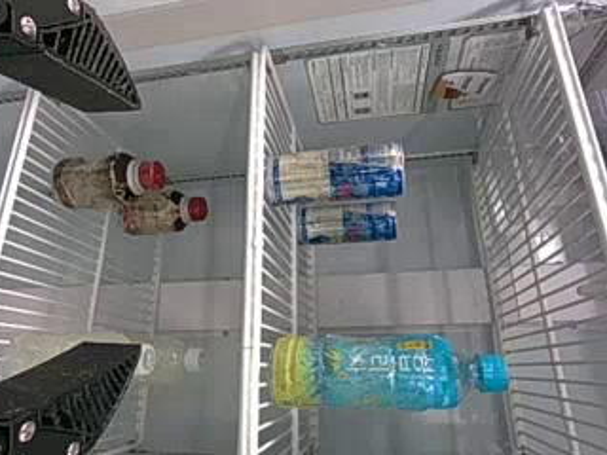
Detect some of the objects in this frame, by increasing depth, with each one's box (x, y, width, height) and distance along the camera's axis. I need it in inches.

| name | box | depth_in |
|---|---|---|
| blue plastic bottle | [273, 334, 237, 77] | 13.8 |
| blue and white can | [267, 144, 139, 61] | 15.3 |
| brown bottle with red cap | [53, 154, 114, 55] | 19.0 |
| blue and white can | [300, 203, 96, 42] | 20.9 |
| clear plastic bottle | [2, 332, 203, 53] | 21.0 |
| brown bottle with red cap | [121, 190, 88, 45] | 24.1 |

